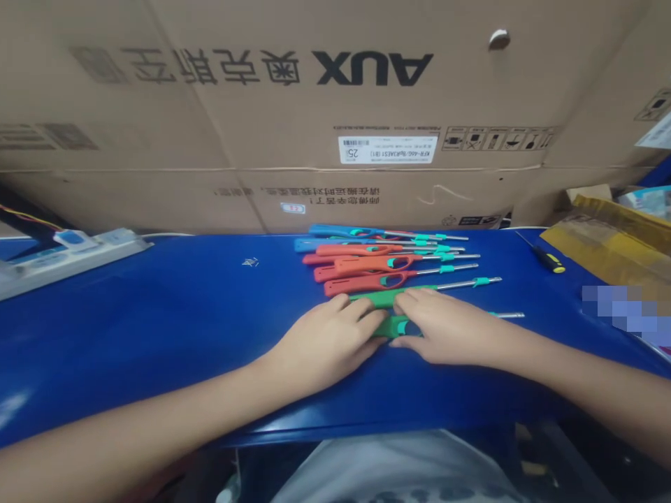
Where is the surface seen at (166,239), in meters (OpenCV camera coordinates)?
(-0.337, -0.033, 0.521)

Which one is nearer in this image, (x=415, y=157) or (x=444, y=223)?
(x=415, y=157)

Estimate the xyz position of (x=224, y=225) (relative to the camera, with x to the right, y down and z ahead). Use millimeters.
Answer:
(-218, -69, 494)

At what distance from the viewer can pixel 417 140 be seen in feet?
1.03

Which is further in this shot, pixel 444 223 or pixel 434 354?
pixel 444 223

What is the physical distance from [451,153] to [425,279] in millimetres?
263

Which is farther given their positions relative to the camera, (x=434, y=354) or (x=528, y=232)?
(x=528, y=232)

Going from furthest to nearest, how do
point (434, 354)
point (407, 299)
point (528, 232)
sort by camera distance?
point (528, 232)
point (407, 299)
point (434, 354)

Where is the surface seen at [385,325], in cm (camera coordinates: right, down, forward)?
(6.4, 12.3, 27.4)

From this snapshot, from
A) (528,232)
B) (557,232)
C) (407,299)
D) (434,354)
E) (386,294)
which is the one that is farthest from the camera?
(528,232)

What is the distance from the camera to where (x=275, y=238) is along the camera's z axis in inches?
18.86

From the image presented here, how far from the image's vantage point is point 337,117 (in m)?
0.30

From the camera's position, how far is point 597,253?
312mm

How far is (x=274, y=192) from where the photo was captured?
1.370ft

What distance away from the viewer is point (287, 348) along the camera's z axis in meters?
0.22

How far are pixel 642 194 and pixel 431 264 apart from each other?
402 mm

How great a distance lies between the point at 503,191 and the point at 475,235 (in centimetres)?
12.0

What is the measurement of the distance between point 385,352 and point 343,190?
1.100 feet

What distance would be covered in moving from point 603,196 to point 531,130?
10.08 inches

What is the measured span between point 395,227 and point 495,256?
0.686 feet

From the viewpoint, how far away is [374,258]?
0.37 metres

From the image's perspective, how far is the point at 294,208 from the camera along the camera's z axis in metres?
0.45

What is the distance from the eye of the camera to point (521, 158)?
322 mm
